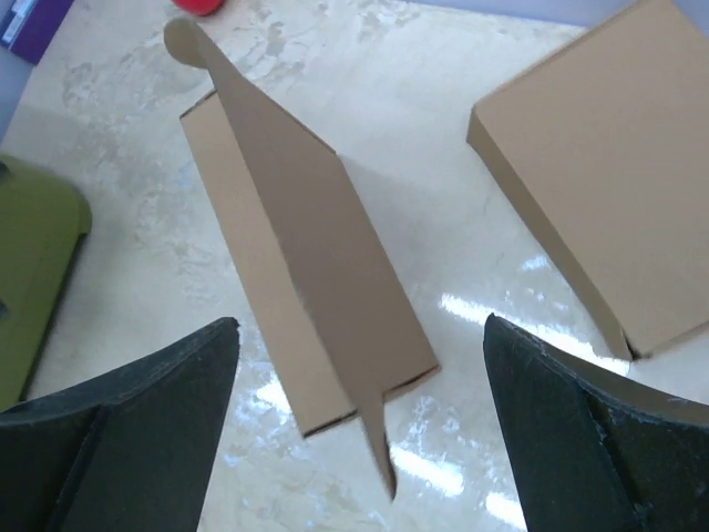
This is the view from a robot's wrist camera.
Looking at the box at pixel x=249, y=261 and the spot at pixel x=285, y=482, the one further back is the spot at pixel x=285, y=482.
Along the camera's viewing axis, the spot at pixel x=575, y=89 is 15 inches out.
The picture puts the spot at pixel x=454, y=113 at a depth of 18 inches.
